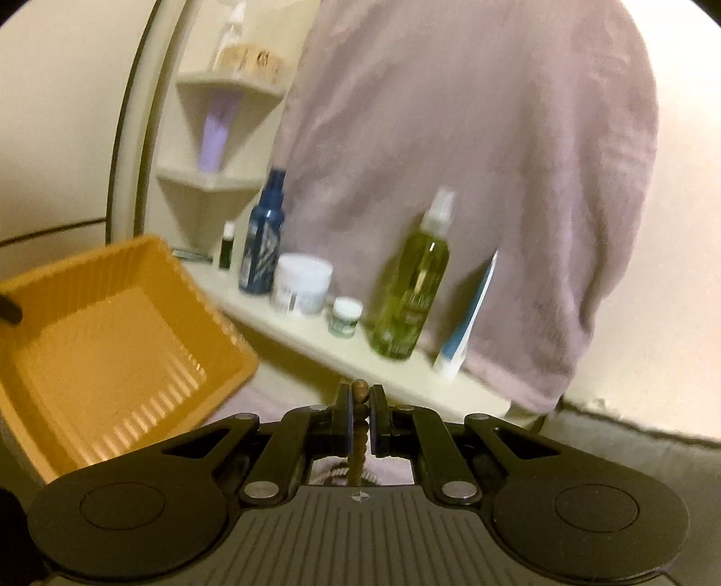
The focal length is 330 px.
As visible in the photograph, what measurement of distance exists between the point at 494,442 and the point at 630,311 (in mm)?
400

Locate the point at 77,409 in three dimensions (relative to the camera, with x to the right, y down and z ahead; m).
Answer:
(-0.272, 0.094, 0.230)

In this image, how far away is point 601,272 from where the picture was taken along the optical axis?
0.28m

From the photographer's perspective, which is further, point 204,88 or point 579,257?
point 204,88

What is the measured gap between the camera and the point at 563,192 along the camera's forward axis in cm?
27.2

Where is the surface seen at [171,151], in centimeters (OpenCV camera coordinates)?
(-25.4, -22.0, 36.7)

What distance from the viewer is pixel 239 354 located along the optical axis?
0.36 m

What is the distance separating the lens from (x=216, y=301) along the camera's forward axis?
0.38 meters

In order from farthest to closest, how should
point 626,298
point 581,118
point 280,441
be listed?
point 626,298 → point 581,118 → point 280,441

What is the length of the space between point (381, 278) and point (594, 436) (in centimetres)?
28.9

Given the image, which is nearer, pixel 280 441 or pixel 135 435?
pixel 280 441

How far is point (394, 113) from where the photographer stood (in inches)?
12.36

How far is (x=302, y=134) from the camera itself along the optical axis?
35.9cm

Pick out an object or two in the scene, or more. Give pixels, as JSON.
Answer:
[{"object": "beaded strand", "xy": [358, 418]}]

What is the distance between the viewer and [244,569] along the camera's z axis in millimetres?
35

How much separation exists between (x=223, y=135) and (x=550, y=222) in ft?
1.29

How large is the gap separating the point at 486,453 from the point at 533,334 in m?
0.31

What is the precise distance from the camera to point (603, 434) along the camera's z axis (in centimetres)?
24.0
